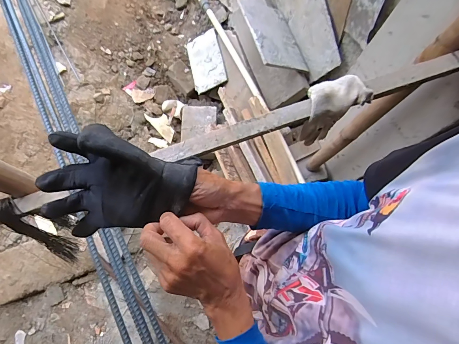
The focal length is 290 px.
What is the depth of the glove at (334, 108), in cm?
64.8
